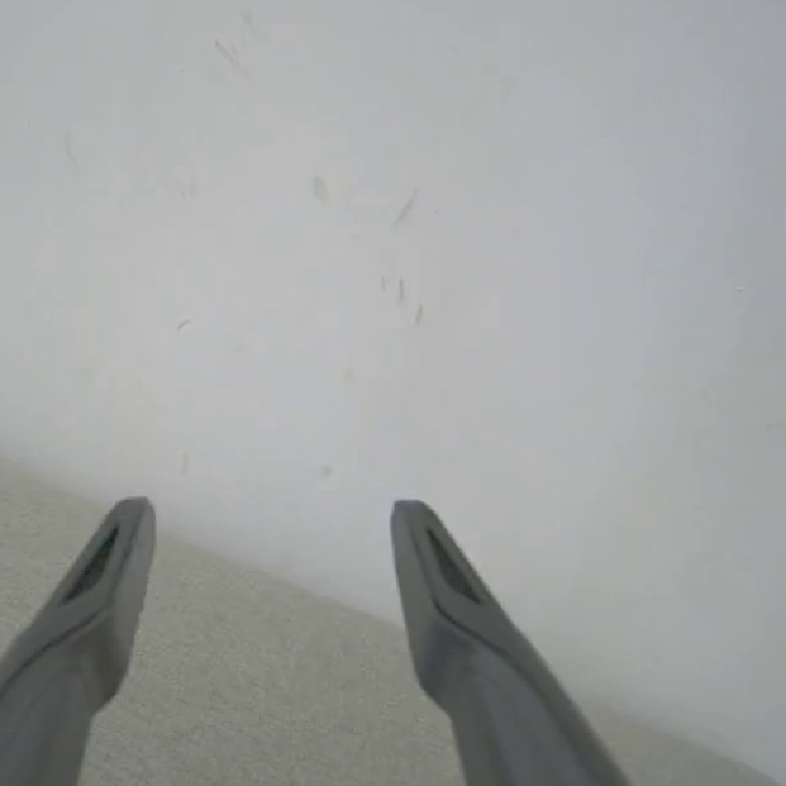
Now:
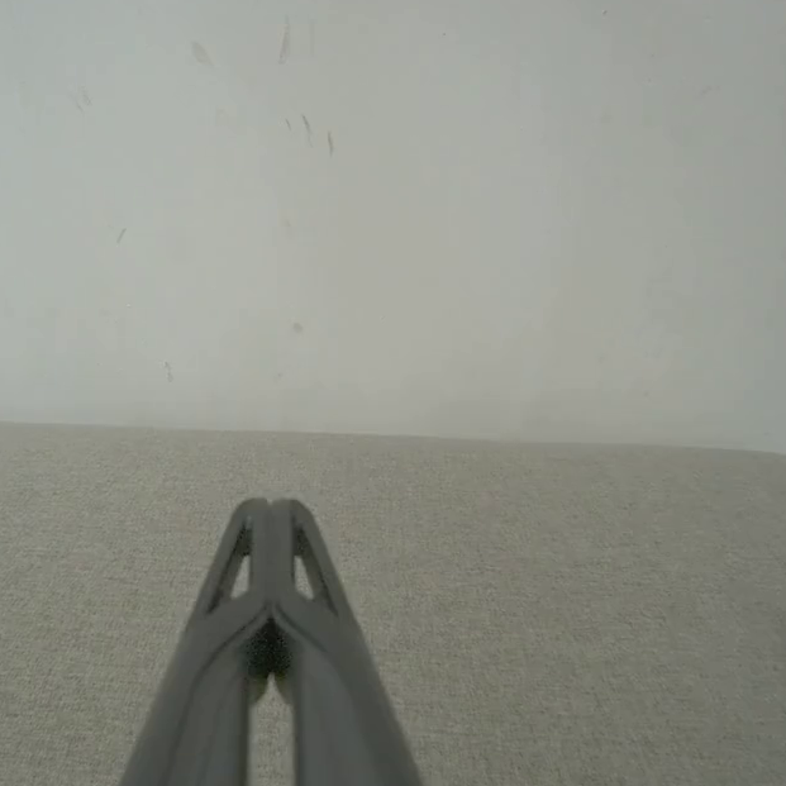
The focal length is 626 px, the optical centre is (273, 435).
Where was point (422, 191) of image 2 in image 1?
[498, 392]
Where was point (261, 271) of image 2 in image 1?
[309, 406]
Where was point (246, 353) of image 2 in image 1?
[267, 475]
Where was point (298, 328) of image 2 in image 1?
[327, 471]
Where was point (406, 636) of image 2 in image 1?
out of view
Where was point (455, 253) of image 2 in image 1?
[511, 460]
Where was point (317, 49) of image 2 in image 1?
[439, 223]
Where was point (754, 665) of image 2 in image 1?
out of view
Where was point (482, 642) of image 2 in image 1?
out of view
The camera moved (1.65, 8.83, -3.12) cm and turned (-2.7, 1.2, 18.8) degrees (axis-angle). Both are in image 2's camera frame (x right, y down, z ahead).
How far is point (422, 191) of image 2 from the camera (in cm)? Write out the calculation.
Match in image 1: (498, 392)
Lens distortion: small
With the camera's turn undone = (498, 392) rotated by (2.7, -1.2, -18.8) degrees = (454, 295)
Shift in y = 295 - 191 = 104 px
Pixels from centre = 295 - 435 = -140 px
Depth = (focal length * move down - pixels from centre * move ahead) / shift = (626 * 8.83 - (-140) * (-3.12)) / 104 = (5527.58 - 436.8) / 104 = 5090.78 / 104 = 48.9 cm
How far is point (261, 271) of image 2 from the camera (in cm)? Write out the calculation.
Match in image 1: (309, 406)
Lens distortion: small
With the camera's turn undone = (309, 406) rotated by (2.7, -1.2, -18.8) degrees = (280, 369)
Shift in y = 369 - 271 = 98 px
Pixels from centre = 369 - 435 = -66 px
Depth = (focal length * move down - pixels from centre * move ahead) / shift = (626 * 8.83 - (-66) * (-3.12)) / 98 = (5527.58 - 205.92) / 98 = 5321.66 / 98 = 54.3 cm
